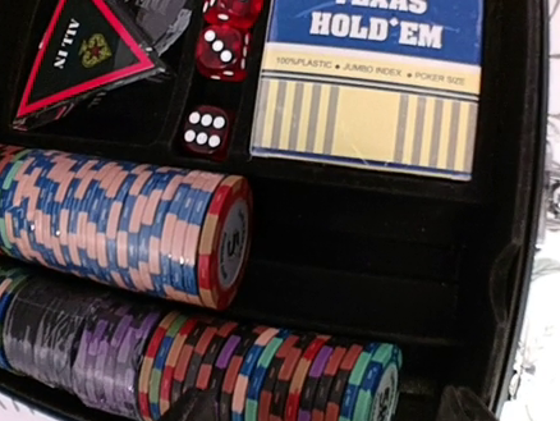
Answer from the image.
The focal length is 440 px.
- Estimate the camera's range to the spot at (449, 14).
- 0.113 m.
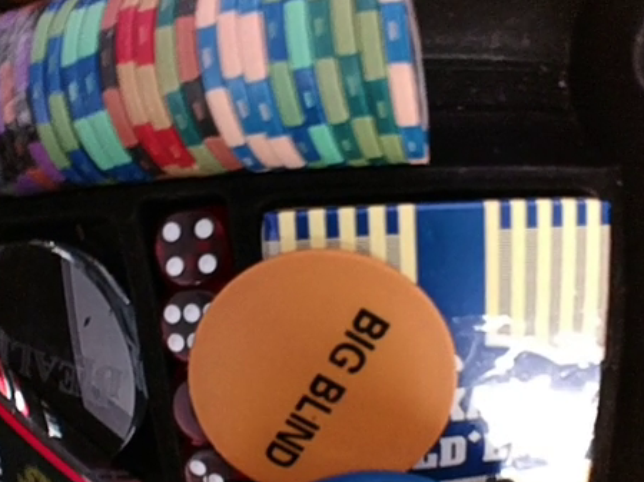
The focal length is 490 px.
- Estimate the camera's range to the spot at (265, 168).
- 0.084 m.
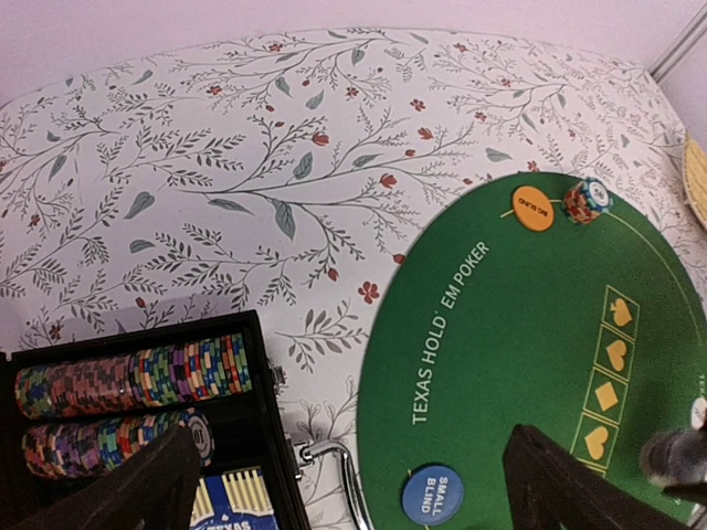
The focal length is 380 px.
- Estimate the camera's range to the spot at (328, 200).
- 0.315 m.
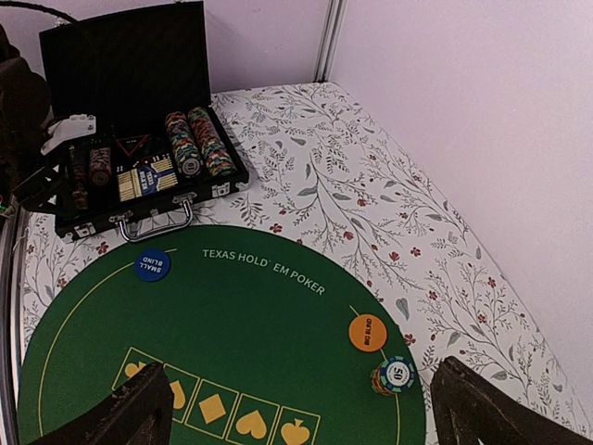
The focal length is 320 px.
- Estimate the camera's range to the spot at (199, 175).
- 0.472 m.
